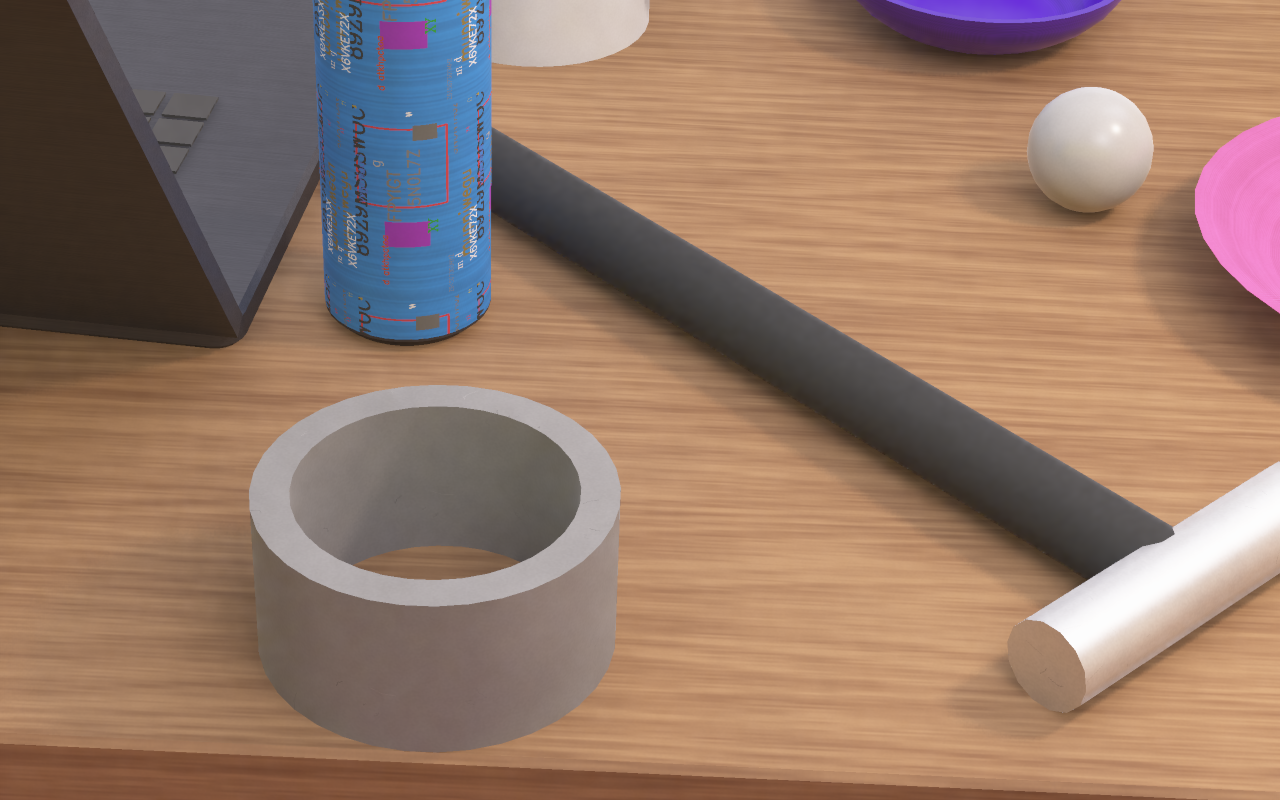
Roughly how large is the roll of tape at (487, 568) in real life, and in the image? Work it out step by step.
True size ~ 9.4 cm
Opposite edges: (253, 568), (617, 568)
Size in pixels = 617 - 253 = 364 px
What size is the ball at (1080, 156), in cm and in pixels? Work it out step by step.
True size ~ 4.2 cm
Opposite edges: (1039, 187), (1140, 112)
Size in pixels = sqrt((1140 - 1039)**2 + (187 - 112)**2) = 126 px
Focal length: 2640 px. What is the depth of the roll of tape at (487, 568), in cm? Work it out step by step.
Distance = focal length * true size / size in pixels = 2640 * 9.4 / 364 = 68.2 cm
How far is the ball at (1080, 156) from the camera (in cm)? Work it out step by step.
Distance = focal length * true size / size in pixels = 2640 * 4.2 / 126 = 88.0 cm
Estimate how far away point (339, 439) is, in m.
0.711
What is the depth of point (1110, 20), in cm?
103.8
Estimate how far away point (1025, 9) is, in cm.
103.4
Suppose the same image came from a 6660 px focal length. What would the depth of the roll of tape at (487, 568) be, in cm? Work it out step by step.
Distance = focal length * true size / size in pixels = 6660 * 9.4 / 364 = 172.0 cm
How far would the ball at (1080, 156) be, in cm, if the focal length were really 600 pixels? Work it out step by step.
Distance = focal length * true size / size in pixels = 600 * 4.2 / 126 = 20.0 cm
